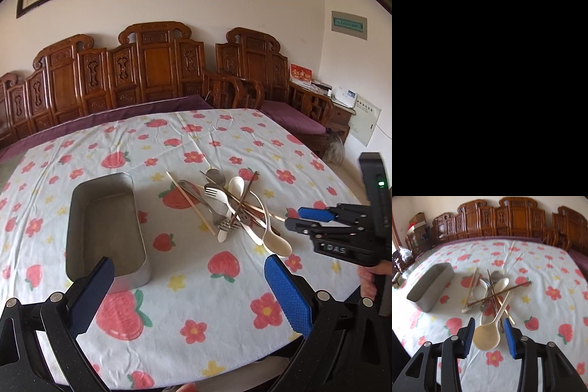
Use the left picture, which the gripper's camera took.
Measured in 3D, the distance from the tin at column 105, row 225 to the spot at column 249, row 181 is 31.8 cm.
The spot at column 189, row 62 and the spot at column 289, row 159 are 111.0 cm apart.
Measured from the camera, the tin at column 105, row 225 is 31.2 cm away.
Looking through the camera, the spot at column 129, row 84 is about 108.0 cm away.
